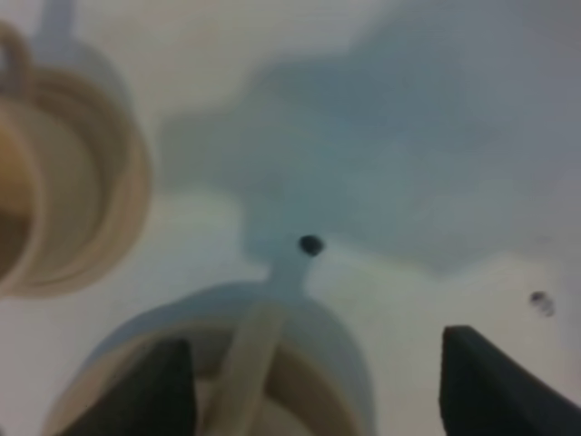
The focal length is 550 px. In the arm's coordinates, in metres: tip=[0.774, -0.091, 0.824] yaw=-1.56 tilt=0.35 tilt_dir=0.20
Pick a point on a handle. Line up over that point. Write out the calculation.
Handle: pixel (250, 358)
Spot straight below the gripper: (306, 300)
Offset right in the picture: about -0.017 m
Offset up in the picture: about -0.015 m
Picture right, in the arm's axes = (cos(yaw), sin(yaw)) = (cos(-1.56), sin(-1.56)) = (0.011, -1.000)
Picture up, in the arm's axes = (-sin(yaw), cos(yaw)) = (1.000, 0.011)
Move = offset right * picture right + offset up * picture up = -0.017 * (0.011, -1.000) + (-0.015) * (1.000, 0.011) = (-0.015, 0.017) m
Goal = tip + move = (0.774, -0.091) + (-0.015, 0.017) = (0.759, -0.074) m
Length of the move = sqrt((-0.015)^2 + 0.017^2) = 0.023 m
Already lined up (within 0.02 m)? 0.023 >= 0.02, so no
